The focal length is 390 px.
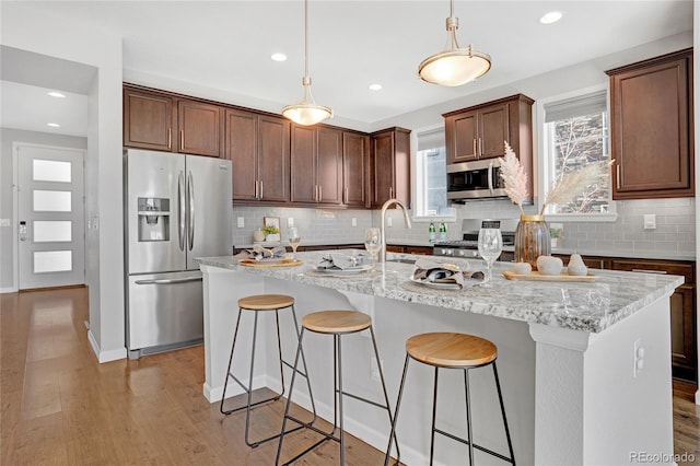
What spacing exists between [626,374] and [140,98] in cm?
406

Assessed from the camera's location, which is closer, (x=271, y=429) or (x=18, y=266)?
(x=271, y=429)

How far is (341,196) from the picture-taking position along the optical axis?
535 centimetres

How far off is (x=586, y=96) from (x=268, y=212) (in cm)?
369

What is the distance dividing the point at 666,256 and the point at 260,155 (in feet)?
12.8

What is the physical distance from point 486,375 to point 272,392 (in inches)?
63.9

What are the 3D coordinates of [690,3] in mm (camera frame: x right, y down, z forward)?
(2416, -1625, 2770)

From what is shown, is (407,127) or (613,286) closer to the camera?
(613,286)

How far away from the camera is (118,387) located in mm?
2744

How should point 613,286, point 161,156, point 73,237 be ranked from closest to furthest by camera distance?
point 613,286, point 161,156, point 73,237

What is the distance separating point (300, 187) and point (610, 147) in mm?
3254

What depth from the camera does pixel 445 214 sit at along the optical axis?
201 inches

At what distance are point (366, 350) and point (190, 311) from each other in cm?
227

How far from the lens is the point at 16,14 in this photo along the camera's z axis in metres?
2.83

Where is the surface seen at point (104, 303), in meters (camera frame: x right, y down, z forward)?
(-2.07, 0.59, 3.29)

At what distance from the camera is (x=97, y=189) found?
130 inches

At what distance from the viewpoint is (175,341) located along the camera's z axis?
3.57 m

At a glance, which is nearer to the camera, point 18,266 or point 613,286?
point 613,286

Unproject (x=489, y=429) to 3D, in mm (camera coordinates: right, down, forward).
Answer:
(546, 768, 1528)

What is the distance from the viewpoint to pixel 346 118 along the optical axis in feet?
18.7

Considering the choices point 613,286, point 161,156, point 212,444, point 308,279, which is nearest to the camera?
point 613,286

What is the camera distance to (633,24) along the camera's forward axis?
10.1 ft

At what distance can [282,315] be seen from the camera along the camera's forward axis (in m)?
2.57
